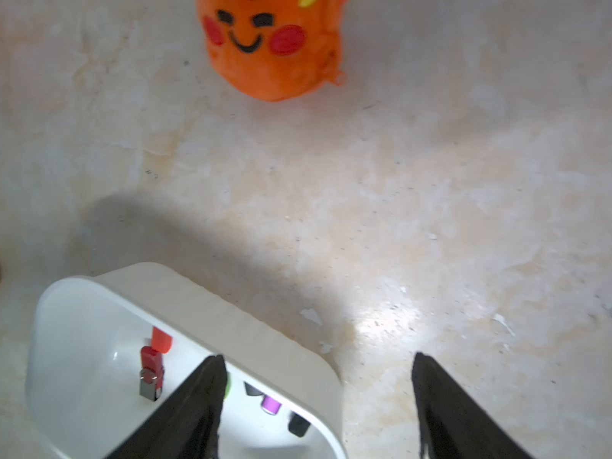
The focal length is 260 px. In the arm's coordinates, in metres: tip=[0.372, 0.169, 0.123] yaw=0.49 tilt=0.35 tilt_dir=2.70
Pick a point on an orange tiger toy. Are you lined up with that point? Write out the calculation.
Orange tiger toy: at (272, 42)
Going straight down, the gripper lands at: (340, 267)
Offset right in the image: about -0.034 m
Offset up in the image: about 0.130 m
Image right, in the arm's axes = (cos(yaw), sin(yaw)) = (cos(0.49), sin(0.49)) = (0.882, 0.471)
Image up, in the arm's axes = (-sin(yaw), cos(yaw)) = (-0.471, 0.882)
Move = offset right * image right + offset up * image up = -0.034 * (0.882, 0.471) + 0.130 * (-0.471, 0.882) = (-0.091, 0.099) m
New position = tip + move = (0.372, 0.169) + (-0.091, 0.099) = (0.281, 0.268) m
Length of the move = sqrt((-0.091)^2 + 0.099^2) = 0.134 m
Lined up (within 0.02 m)? 0.134 >= 0.02, so no
